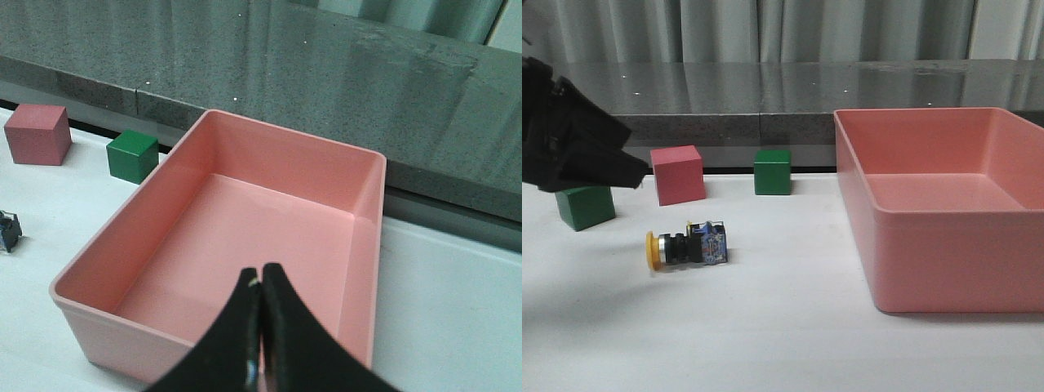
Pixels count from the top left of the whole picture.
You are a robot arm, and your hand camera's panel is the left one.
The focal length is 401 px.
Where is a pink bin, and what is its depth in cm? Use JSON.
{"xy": [371, 245], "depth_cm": 39.9}
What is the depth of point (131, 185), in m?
0.55
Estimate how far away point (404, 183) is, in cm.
52.4
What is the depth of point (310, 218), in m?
0.54
